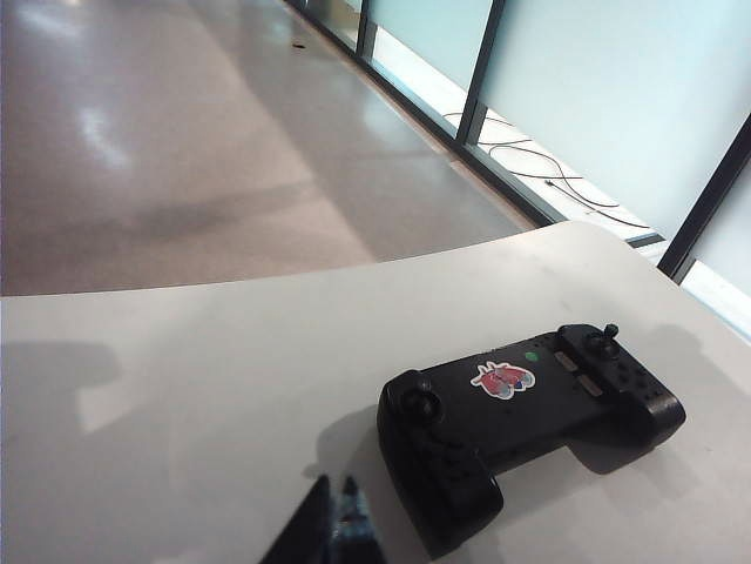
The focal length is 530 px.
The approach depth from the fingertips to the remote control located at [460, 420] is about 19.8 centimetres.
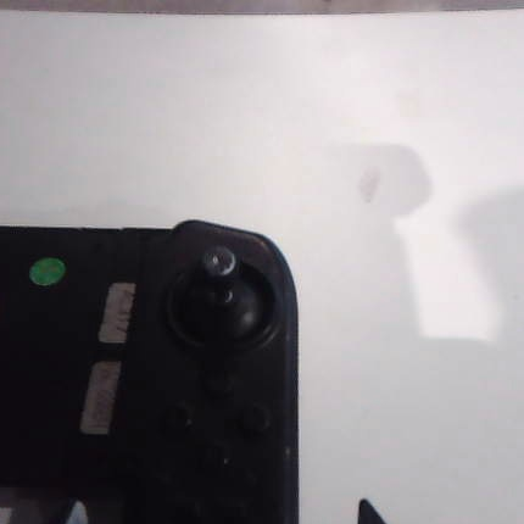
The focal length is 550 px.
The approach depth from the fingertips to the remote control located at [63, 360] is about 5.5 centimetres.
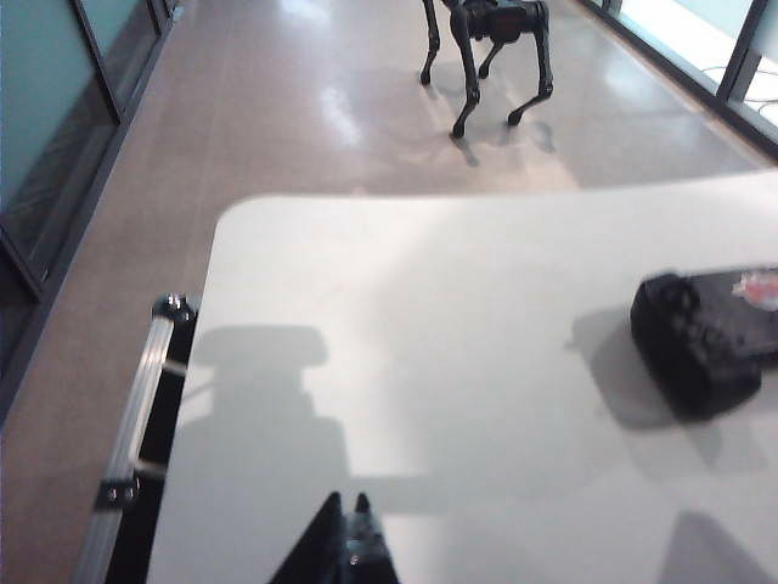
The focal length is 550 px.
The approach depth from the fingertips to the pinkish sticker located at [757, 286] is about 29.4 centimetres.
